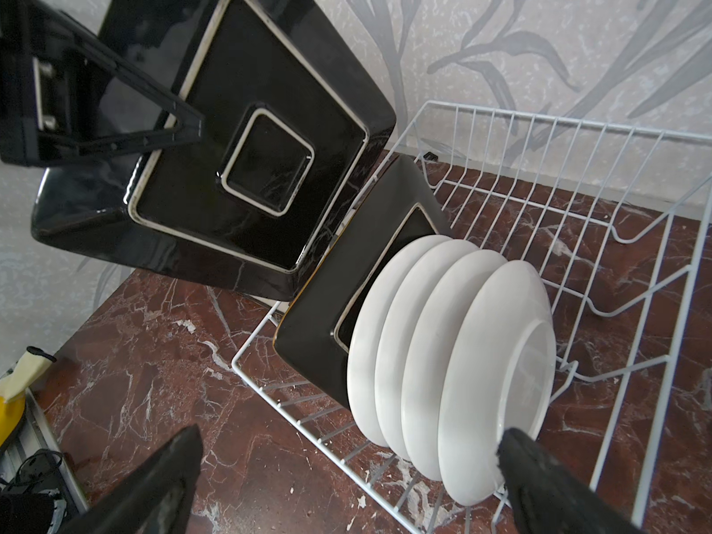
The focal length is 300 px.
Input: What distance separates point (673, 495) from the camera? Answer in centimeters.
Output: 27.9 centimetres
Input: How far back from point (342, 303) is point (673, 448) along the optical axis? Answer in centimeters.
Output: 6.4 centimetres
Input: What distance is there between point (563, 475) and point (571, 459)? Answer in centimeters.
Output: 31.9 centimetres
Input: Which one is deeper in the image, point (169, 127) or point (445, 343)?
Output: point (445, 343)
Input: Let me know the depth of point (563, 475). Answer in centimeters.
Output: 7.1 centimetres
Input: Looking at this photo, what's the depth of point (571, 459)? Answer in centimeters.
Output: 30.7 centimetres
